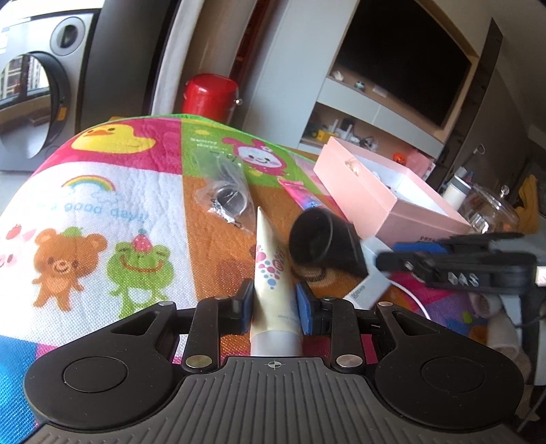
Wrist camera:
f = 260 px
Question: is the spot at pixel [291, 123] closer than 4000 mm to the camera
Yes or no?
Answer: yes

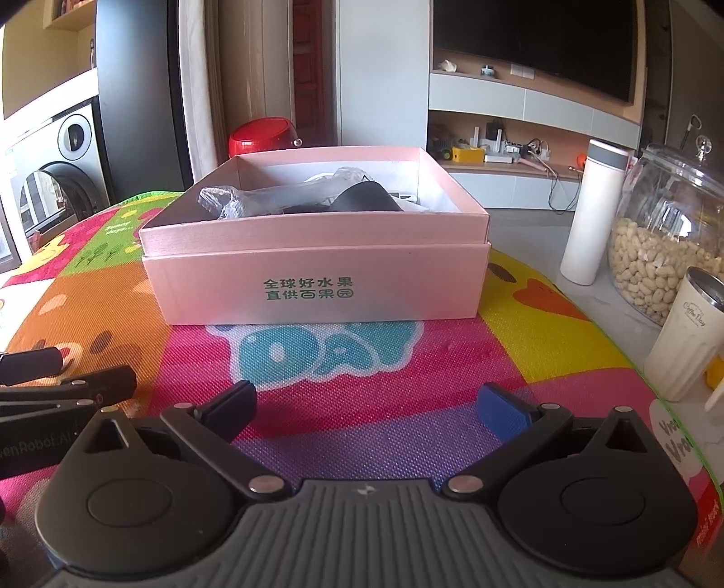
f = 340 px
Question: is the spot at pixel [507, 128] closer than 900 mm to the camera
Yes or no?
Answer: no

